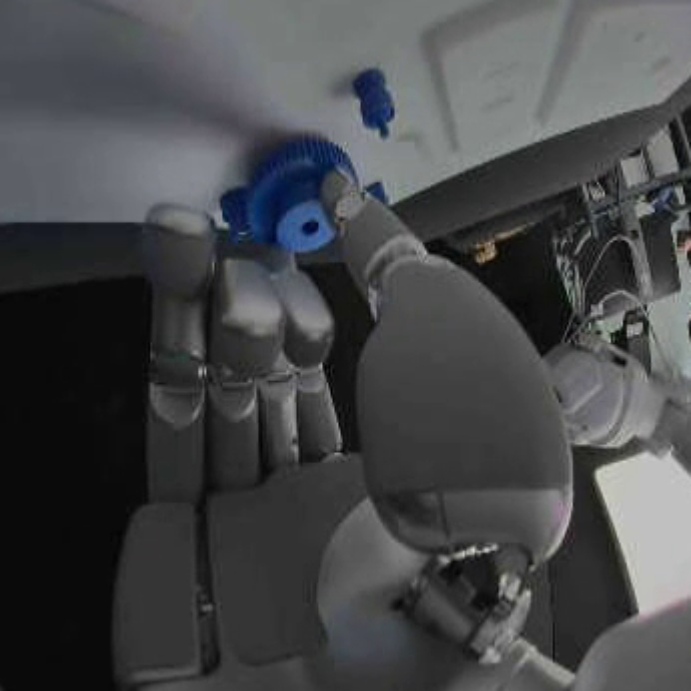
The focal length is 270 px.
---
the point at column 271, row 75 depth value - 0.070 m
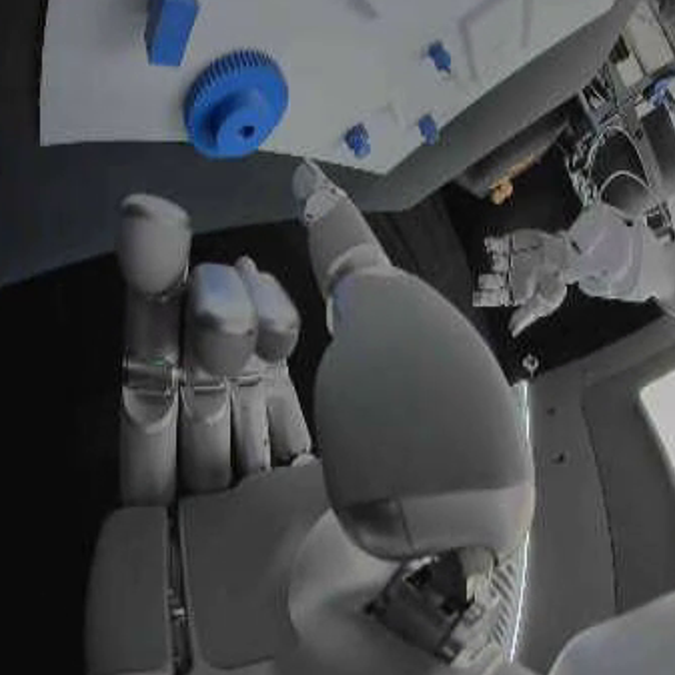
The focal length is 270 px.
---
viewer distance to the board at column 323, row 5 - 0.092 m
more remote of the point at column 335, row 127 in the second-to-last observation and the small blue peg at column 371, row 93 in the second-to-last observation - The point at column 335, row 127 in the second-to-last observation
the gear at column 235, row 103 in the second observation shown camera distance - 0.106 m
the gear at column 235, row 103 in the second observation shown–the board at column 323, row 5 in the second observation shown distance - 0.061 m
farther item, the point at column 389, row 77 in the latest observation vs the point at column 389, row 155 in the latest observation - The point at column 389, row 155 in the latest observation
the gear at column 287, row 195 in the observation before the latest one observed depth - 0.116 m
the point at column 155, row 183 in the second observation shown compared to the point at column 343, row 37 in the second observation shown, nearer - The point at column 343, row 37 in the second observation shown
